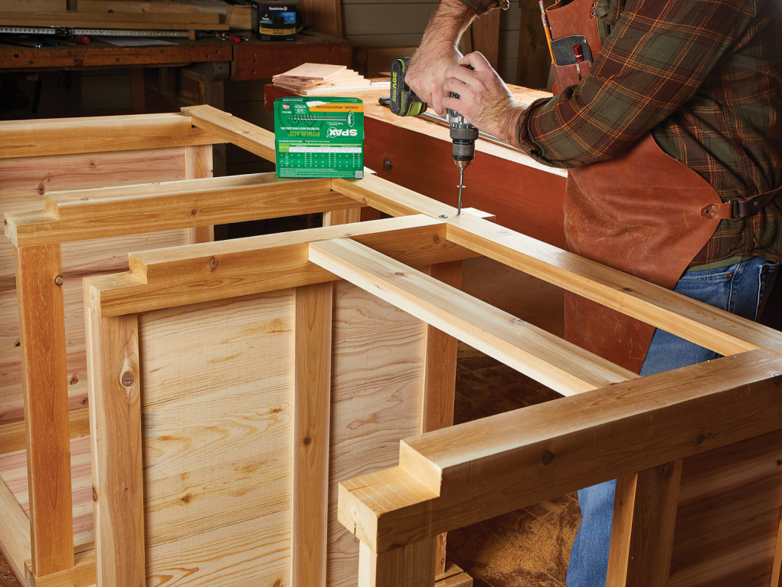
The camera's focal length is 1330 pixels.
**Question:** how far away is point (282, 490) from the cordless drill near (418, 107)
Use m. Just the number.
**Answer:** 0.71

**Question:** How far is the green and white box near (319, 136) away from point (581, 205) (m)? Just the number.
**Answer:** 0.54

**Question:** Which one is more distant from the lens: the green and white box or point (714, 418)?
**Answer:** green and white box

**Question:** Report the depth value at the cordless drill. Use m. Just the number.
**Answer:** 2.34

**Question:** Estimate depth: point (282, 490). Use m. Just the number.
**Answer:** 2.18

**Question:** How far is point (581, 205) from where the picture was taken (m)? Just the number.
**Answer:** 2.08

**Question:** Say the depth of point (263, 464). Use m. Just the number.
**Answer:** 2.14

